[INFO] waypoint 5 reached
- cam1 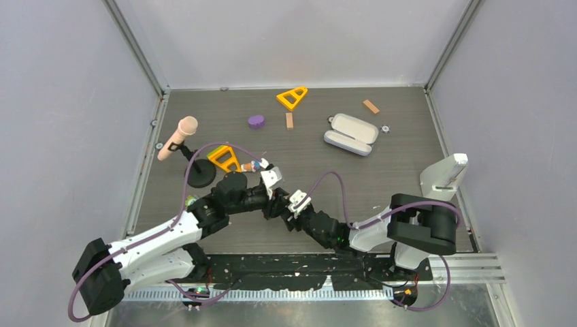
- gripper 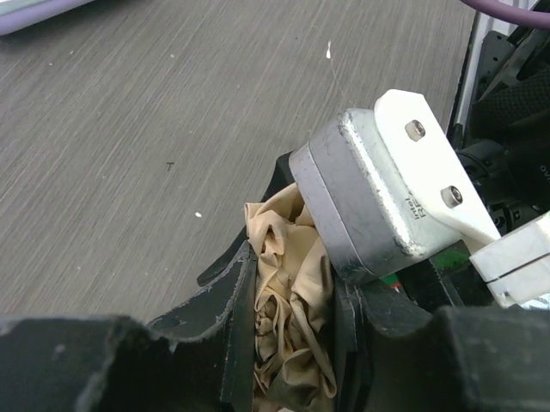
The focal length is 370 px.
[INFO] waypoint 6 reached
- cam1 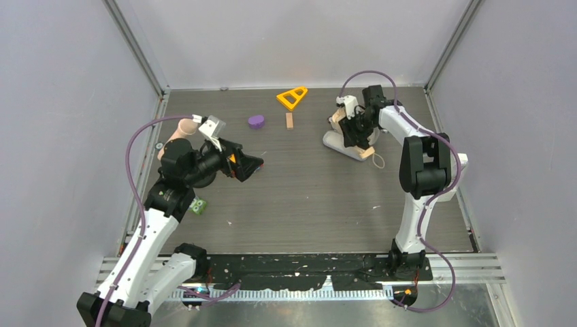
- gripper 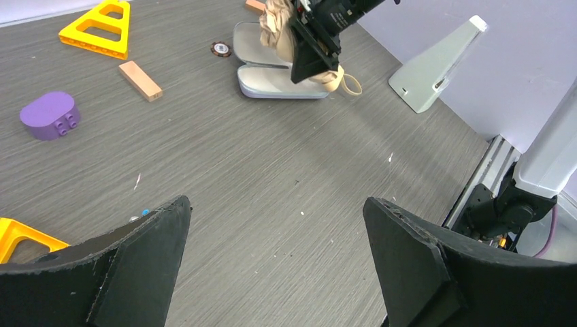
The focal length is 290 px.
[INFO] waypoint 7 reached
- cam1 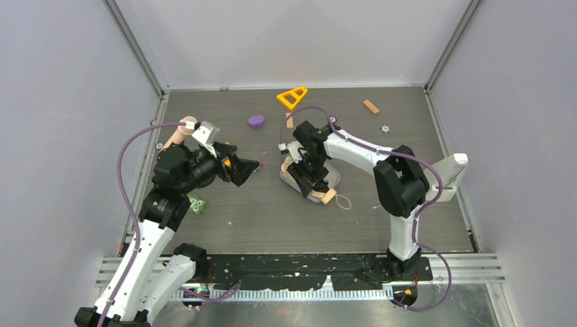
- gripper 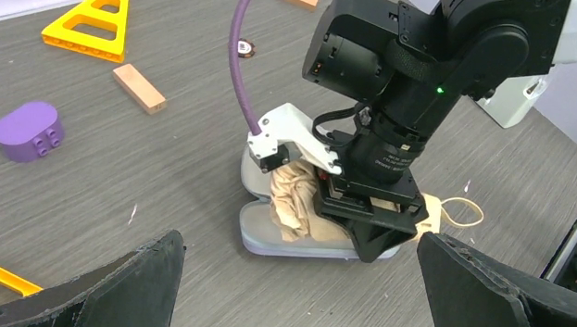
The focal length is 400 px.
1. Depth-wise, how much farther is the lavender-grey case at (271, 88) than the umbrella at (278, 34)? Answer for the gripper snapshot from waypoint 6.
approximately 9.1 centimetres
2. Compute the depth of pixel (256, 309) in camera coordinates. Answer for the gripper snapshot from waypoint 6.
approximately 37.1 centimetres
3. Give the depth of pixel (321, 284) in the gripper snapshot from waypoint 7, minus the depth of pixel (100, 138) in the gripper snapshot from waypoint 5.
9.7 centimetres
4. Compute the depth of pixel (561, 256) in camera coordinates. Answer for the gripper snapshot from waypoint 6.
approximately 59.7 centimetres
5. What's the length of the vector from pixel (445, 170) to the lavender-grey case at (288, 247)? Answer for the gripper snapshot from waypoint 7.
approximately 29.9 centimetres
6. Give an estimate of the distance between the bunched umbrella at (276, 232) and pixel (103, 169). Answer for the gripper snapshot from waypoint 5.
approximately 25.3 centimetres
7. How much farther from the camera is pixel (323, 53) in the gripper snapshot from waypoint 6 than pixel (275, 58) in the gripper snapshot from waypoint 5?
6.3 centimetres
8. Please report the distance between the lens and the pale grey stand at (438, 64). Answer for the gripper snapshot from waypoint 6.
approximately 60.4 centimetres
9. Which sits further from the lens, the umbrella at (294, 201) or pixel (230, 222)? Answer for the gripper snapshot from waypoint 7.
pixel (230, 222)
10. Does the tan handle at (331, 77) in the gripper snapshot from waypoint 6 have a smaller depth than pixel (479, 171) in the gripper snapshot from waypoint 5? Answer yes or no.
no
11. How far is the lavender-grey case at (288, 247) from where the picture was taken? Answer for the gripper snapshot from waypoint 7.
approximately 39.7 centimetres
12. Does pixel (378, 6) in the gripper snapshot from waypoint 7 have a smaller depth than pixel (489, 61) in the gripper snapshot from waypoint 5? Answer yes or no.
yes
